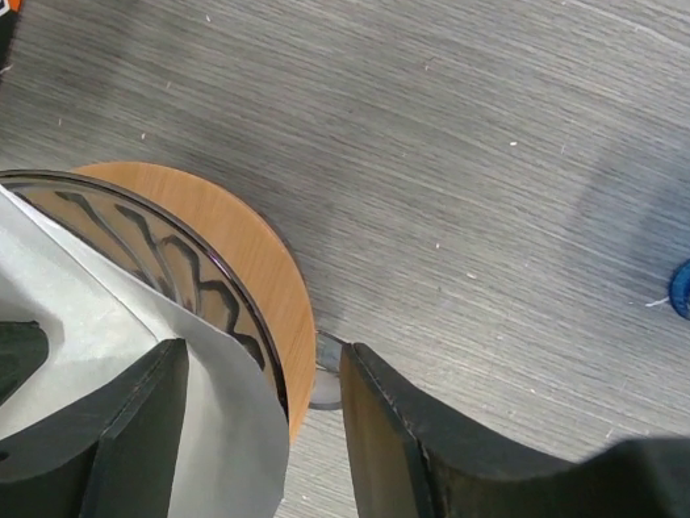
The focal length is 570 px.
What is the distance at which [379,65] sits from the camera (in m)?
0.273

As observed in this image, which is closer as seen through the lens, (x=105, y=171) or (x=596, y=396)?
(x=105, y=171)

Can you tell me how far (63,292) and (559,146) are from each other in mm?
232

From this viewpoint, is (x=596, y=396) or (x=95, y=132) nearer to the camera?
(x=95, y=132)

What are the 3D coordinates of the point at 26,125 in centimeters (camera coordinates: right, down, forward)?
(-15.8, -6.7, 26.8)

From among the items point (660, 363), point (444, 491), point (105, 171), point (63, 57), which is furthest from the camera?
point (660, 363)

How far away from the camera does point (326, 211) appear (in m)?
0.278

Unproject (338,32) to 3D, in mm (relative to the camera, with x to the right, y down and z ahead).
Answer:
(-4, -105, 271)

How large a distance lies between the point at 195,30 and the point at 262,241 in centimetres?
14.8

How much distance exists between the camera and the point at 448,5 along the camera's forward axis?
0.272 meters

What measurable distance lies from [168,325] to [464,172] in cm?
18.3

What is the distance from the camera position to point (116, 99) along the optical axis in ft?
0.881

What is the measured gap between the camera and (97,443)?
75 millimetres

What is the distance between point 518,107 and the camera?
27.7 centimetres

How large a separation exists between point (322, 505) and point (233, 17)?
0.809 ft

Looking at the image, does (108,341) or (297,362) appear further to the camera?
(297,362)

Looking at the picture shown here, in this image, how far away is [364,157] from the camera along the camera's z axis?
276mm

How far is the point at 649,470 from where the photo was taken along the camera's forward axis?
0.119 ft

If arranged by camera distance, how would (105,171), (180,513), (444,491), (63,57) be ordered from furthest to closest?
(63,57) > (105,171) > (180,513) > (444,491)

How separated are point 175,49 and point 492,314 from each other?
0.199 m

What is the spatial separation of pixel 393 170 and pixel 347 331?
8.1 centimetres

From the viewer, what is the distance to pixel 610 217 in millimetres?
284

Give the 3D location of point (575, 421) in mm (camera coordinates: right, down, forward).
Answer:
(112, 80, 292)
